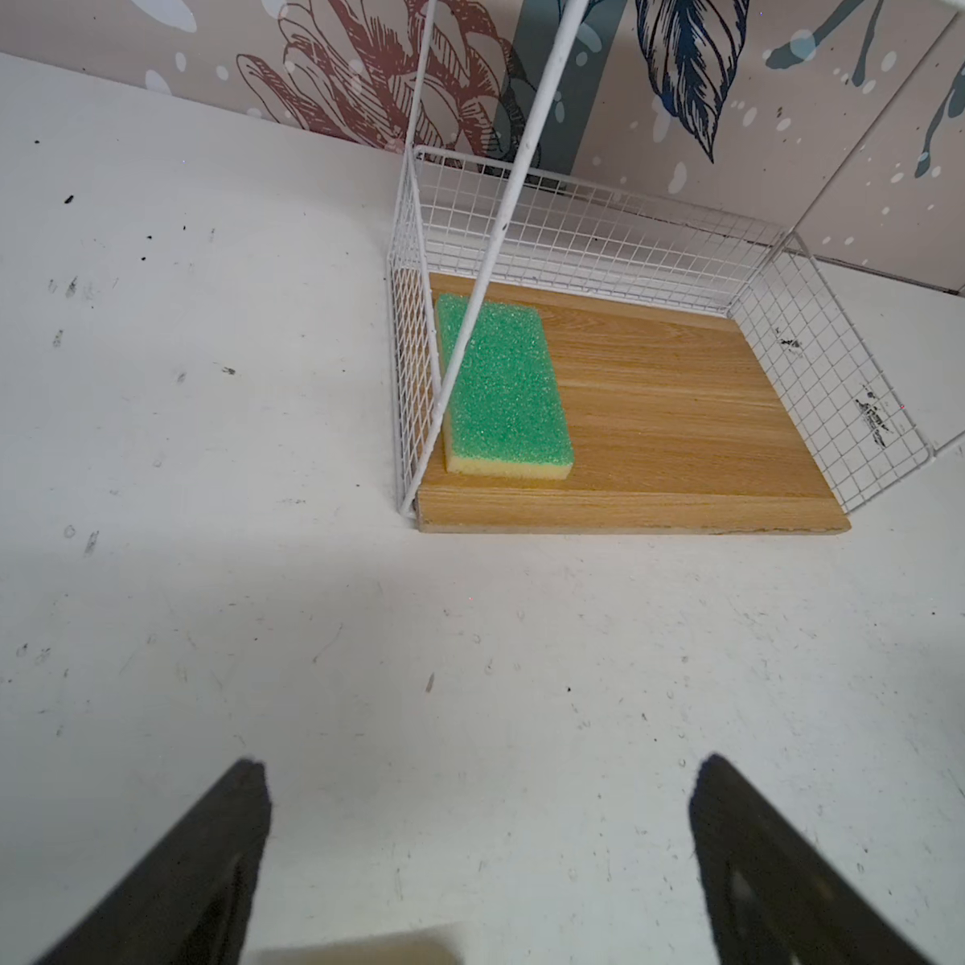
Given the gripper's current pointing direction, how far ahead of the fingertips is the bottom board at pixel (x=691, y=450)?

Around 260 mm

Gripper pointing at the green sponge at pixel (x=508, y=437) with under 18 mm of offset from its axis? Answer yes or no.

No

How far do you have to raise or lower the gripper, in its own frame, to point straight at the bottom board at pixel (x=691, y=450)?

Down by 60 mm

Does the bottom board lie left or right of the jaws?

Right

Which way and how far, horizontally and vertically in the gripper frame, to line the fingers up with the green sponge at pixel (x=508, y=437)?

Right by 20 mm, then down by 26 mm

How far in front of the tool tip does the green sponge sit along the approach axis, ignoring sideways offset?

Around 203 mm

